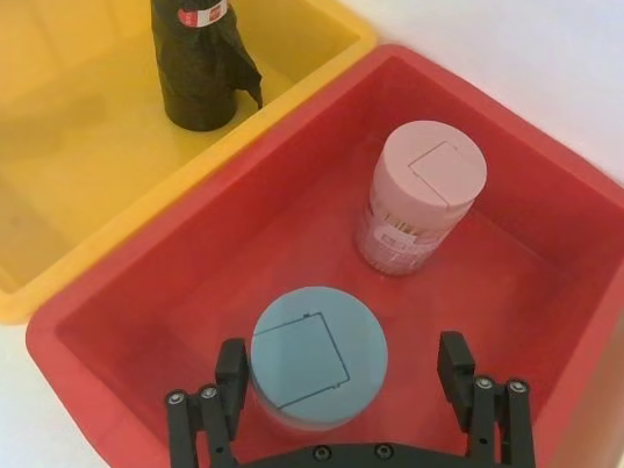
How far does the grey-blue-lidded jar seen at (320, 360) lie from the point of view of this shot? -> Approx. 162 mm
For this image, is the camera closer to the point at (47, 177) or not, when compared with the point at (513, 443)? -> No
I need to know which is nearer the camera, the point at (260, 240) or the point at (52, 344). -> The point at (52, 344)
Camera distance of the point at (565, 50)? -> Approx. 213 mm
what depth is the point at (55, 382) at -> Approx. 158 mm
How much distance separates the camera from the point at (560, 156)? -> Approx. 237 mm
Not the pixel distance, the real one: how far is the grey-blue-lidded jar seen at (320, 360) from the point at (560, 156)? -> Approx. 171 mm
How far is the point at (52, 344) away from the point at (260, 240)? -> Approx. 126 mm
